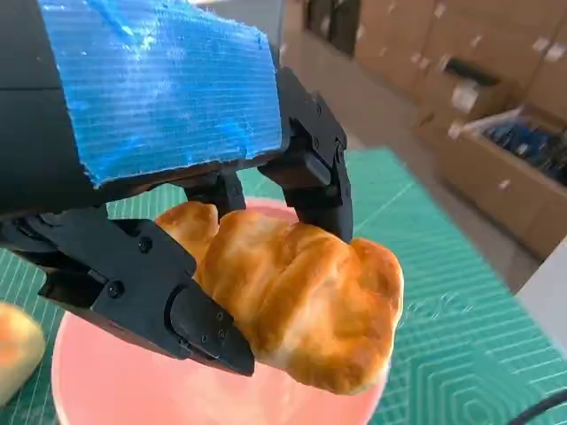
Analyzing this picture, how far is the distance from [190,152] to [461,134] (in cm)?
150.4

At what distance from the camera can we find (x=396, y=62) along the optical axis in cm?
192.1

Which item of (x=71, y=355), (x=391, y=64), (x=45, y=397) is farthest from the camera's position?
(x=391, y=64)

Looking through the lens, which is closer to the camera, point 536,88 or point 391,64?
point 536,88

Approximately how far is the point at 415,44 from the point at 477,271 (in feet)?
5.731

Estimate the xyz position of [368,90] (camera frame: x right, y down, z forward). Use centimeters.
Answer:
(52.1, -74.7, 208.4)

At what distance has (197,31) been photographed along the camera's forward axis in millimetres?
68

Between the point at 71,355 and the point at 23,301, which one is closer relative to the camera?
the point at 71,355

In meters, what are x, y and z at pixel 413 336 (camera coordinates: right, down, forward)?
(0.115, 0.107, 0.304)

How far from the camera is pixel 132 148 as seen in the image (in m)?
0.060

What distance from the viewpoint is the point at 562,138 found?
127.0 cm

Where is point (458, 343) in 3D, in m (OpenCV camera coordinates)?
(0.153, 0.112, 0.299)

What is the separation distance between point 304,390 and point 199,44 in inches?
9.51

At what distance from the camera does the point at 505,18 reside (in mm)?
1343

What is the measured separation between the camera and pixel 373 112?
6.175ft

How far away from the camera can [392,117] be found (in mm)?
1842

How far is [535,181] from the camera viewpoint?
114.5 centimetres

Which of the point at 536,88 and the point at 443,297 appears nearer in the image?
the point at 443,297

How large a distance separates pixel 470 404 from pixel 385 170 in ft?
0.997

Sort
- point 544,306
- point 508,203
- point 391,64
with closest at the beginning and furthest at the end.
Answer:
point 544,306 < point 508,203 < point 391,64

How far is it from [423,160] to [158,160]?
64.55 inches

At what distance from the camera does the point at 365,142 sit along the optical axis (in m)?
1.653

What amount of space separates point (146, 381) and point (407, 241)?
0.292 m
